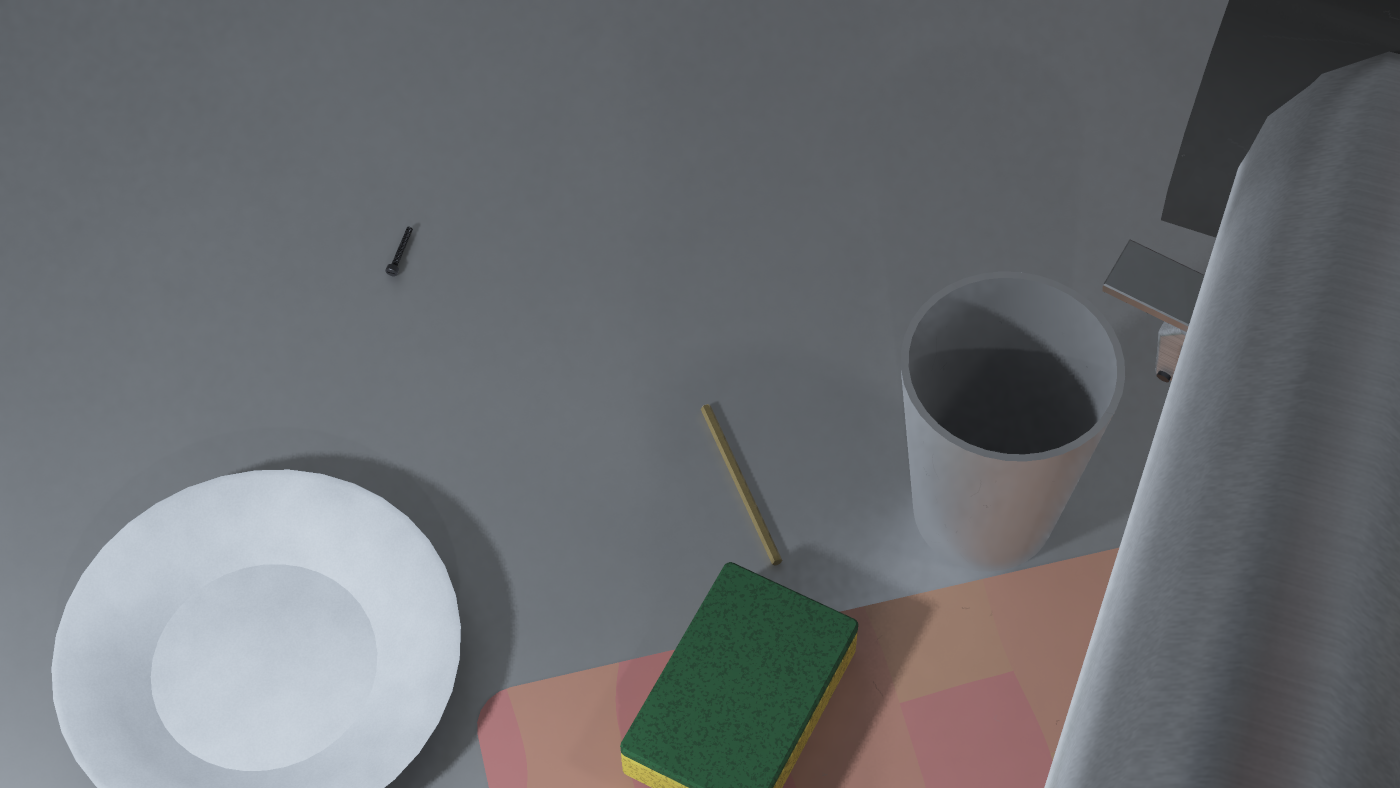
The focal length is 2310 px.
What's the distance to the sponge at (x=740, y=688) from the camera position (inches)? Reply in plain English.
Answer:
The sponge at (x=740, y=688) sits about 35 in away.
Is the separation between the bolt at (x=397, y=257) and the camera under 18 in? Reply YES or NO.
Answer:
NO.
point (x=1382, y=284) vs point (x=338, y=153), which is further away
Reply in plain English.
Answer:
point (x=338, y=153)
Camera distance of point (x=914, y=421) (inches)? Reply in plain English.
Answer:
Depth: 34 in.
Is point (x=930, y=154) in front of point (x=54, y=663), as seen from the camera? Reply YES or NO.
Answer:
NO.
